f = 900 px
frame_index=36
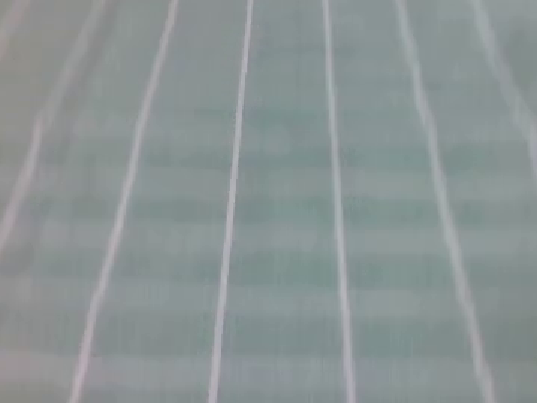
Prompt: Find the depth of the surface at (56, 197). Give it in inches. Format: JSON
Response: {"answer_in": 16.4}

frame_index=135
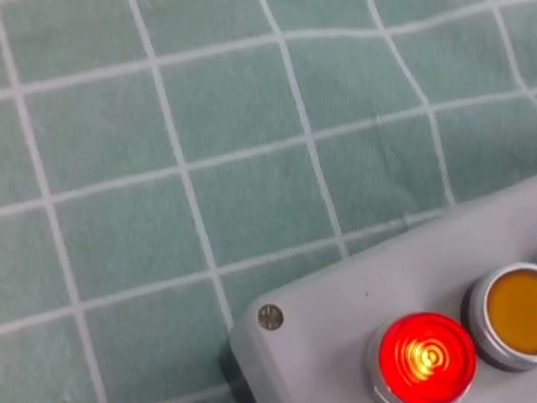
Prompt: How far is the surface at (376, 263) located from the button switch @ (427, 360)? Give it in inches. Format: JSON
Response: {"answer_in": 1.3}

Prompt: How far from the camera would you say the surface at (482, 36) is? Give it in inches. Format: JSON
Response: {"answer_in": 13.8}

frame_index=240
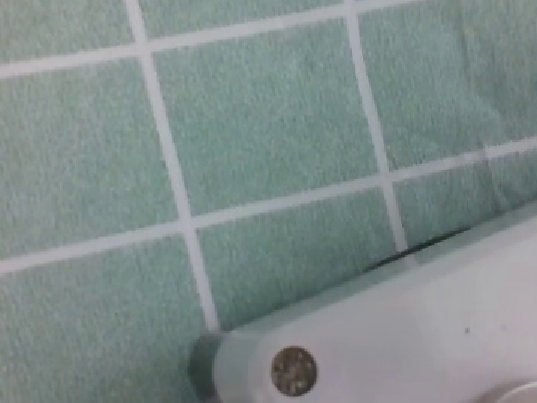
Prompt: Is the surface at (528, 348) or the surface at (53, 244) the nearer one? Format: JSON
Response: {"answer": "surface at (528, 348)"}

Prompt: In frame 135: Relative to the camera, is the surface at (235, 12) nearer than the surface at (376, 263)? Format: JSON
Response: {"answer": false}

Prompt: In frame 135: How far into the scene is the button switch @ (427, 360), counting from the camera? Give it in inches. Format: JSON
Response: {"answer_in": 8.6}

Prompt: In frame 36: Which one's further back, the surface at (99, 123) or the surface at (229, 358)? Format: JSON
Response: {"answer": "surface at (99, 123)"}

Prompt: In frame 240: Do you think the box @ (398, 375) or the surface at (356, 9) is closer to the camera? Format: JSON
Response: {"answer": "box @ (398, 375)"}

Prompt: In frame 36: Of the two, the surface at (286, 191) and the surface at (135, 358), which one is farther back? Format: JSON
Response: {"answer": "surface at (286, 191)"}

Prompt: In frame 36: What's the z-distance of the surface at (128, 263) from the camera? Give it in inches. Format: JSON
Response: {"answer_in": 14.8}

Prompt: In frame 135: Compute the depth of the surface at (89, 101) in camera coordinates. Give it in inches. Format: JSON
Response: {"answer_in": 12.4}

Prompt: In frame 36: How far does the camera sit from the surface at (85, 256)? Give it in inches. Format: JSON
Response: {"answer_in": 15.0}

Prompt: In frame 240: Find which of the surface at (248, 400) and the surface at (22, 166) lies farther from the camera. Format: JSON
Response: {"answer": "surface at (22, 166)"}

